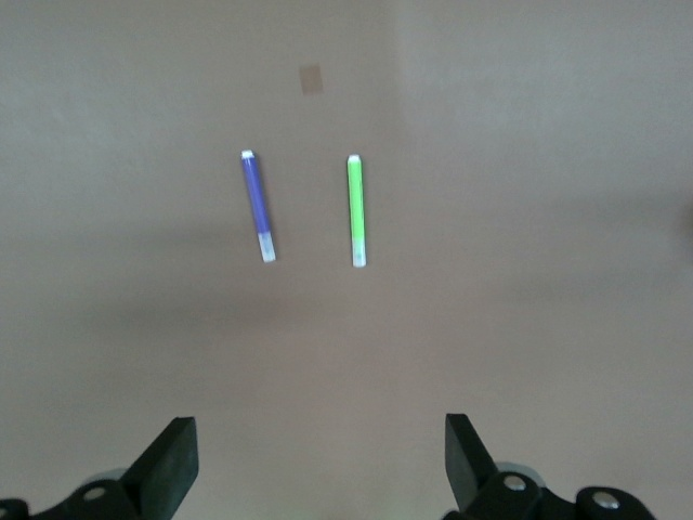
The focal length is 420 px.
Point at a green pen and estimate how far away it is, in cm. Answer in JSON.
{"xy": [354, 173], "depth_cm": 49.2}
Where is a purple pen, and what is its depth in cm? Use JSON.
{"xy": [249, 161], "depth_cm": 48.8}
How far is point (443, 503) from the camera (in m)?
0.621
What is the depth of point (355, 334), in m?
0.551
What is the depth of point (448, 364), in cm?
56.3
